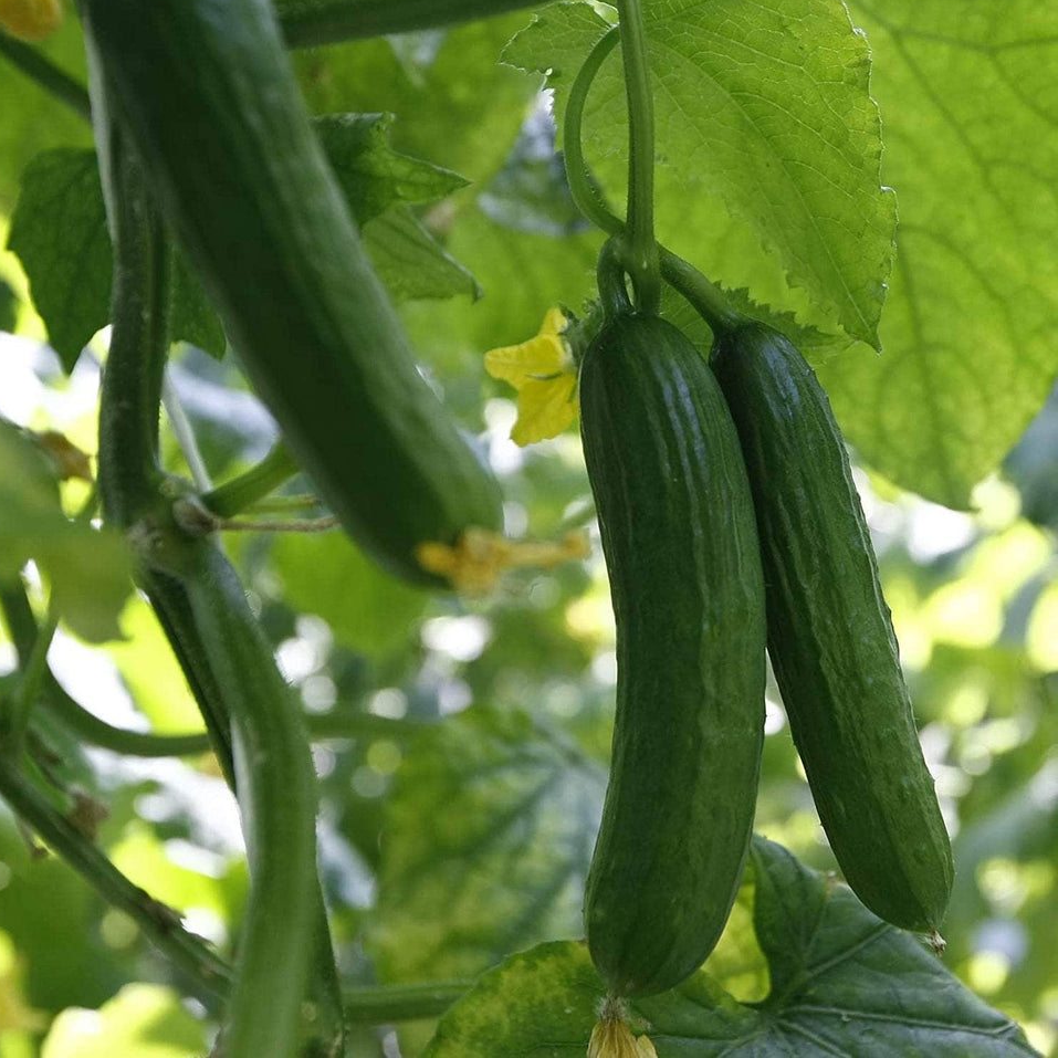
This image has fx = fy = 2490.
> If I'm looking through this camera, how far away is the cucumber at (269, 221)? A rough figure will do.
roughly 47 centimeters
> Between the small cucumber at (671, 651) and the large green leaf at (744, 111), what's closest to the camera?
the small cucumber
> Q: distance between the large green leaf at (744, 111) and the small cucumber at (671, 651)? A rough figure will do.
roughly 18 centimeters
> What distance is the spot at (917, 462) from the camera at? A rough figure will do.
roughly 86 centimeters
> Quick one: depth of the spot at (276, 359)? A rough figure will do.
roughly 46 centimeters
